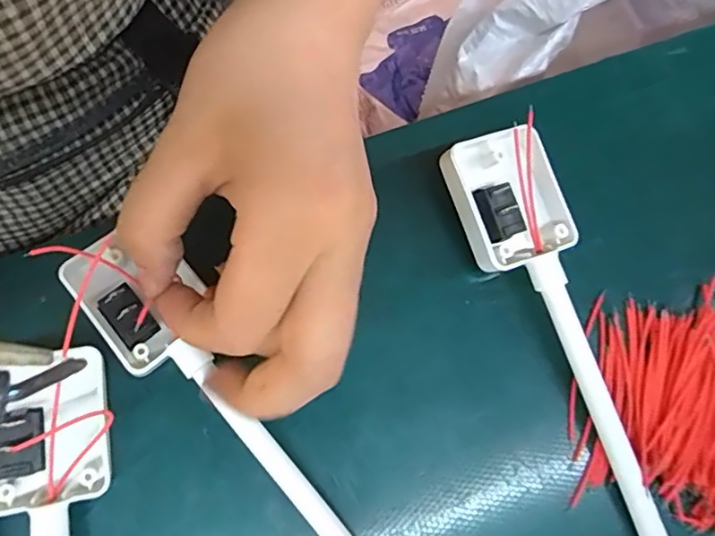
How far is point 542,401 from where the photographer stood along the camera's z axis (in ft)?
0.70

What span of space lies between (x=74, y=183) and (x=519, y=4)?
333mm

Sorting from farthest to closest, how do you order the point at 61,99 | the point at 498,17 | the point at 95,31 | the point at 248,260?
1. the point at 498,17
2. the point at 61,99
3. the point at 95,31
4. the point at 248,260

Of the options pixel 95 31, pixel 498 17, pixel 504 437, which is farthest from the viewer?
pixel 498 17

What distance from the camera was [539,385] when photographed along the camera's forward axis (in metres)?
0.21

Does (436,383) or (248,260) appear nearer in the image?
(248,260)

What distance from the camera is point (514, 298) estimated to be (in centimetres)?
21.5

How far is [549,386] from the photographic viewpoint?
0.21 m

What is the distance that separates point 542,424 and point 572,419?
0.01 meters

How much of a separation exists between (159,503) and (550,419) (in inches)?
5.39

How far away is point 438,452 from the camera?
209mm

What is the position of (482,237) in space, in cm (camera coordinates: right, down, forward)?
(4.3, -1.1, 20.6)

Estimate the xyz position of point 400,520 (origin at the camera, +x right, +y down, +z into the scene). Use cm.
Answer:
(1.3, 8.2, 20.2)

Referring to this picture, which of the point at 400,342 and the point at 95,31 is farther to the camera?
the point at 400,342

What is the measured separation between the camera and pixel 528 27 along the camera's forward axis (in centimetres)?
42.4

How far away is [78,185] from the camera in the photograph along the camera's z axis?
282 mm

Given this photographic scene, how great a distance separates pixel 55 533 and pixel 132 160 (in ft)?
0.62

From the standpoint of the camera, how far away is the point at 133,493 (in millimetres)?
193

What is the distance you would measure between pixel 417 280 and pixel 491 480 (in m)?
0.07

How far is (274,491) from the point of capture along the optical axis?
200mm

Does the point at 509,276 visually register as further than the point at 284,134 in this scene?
Yes

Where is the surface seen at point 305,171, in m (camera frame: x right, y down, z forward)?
(-0.014, -0.026, 0.147)

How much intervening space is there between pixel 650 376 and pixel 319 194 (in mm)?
142
